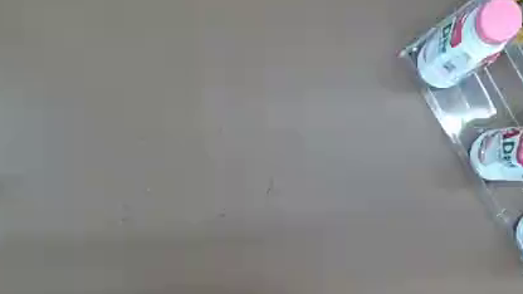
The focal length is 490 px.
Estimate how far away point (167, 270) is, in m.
0.659
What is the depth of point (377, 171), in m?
0.654
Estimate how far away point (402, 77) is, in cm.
64.3
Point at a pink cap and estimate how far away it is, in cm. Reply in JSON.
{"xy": [499, 20], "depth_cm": 44.4}
